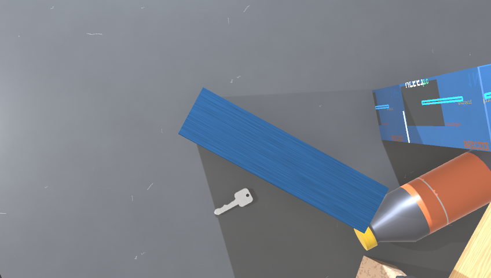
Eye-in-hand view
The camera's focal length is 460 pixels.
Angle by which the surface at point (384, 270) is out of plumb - 41 degrees
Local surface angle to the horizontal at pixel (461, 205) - 17 degrees
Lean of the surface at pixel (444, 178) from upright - 41 degrees
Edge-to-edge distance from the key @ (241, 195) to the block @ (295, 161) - 3.0 centimetres
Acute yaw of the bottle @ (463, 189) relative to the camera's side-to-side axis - 27 degrees
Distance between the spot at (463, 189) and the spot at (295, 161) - 22.5 centimetres
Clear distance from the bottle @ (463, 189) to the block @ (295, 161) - 3.6 centimetres
